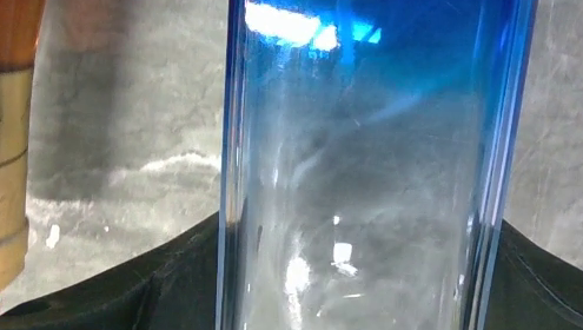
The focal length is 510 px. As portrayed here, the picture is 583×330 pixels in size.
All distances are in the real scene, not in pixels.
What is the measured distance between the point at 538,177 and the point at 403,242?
0.110m

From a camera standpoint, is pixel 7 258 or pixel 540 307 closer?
pixel 540 307

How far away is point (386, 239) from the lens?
115mm

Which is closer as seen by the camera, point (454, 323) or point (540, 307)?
point (540, 307)

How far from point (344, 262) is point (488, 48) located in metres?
0.057

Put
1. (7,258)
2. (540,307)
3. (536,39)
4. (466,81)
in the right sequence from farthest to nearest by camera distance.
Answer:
(536,39) → (7,258) → (466,81) → (540,307)

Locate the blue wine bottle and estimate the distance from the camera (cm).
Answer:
(363, 46), 10.4 cm

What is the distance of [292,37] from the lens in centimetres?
10.6

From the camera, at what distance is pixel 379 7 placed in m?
0.101

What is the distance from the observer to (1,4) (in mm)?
128

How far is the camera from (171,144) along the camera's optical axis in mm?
186

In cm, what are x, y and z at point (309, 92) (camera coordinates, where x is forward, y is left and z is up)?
(10.9, -0.4, 1.5)

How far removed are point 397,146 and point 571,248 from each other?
5.66 inches

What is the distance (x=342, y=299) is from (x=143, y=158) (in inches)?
3.85

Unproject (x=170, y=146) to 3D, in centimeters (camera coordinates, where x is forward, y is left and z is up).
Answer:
(18.6, 4.1, 0.6)

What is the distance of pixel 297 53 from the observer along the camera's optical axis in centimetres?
10.7

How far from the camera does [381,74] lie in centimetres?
10.5

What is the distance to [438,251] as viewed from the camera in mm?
114
